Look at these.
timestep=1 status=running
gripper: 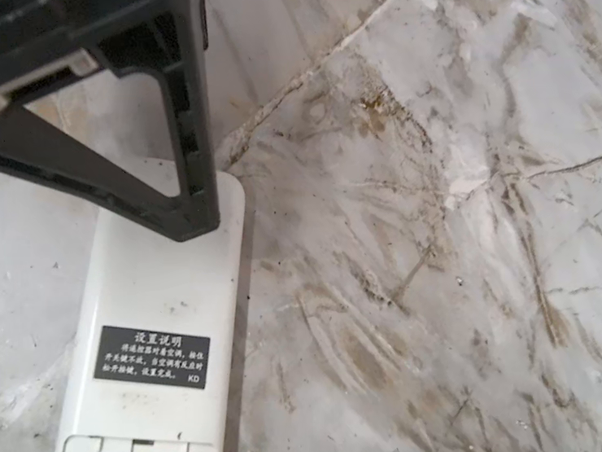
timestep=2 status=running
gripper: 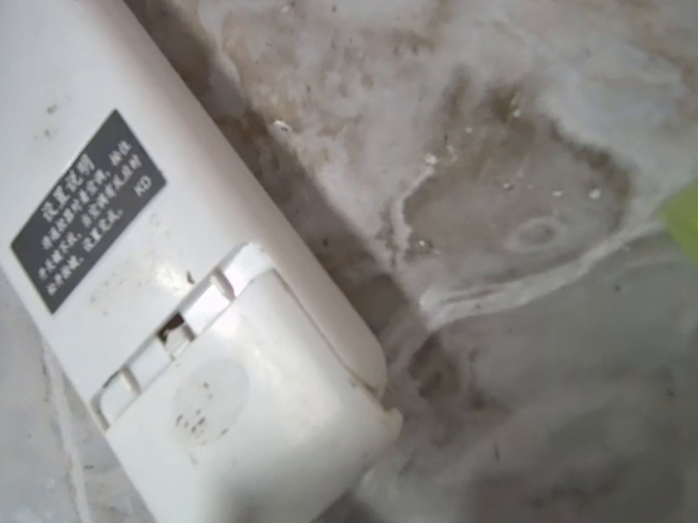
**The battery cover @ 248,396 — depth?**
0.099 meters

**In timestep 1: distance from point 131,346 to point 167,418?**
0.026 meters

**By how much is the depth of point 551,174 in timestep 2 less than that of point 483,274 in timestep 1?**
0.157 meters

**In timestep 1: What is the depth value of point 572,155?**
0.299 meters

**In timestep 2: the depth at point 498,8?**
0.101 meters

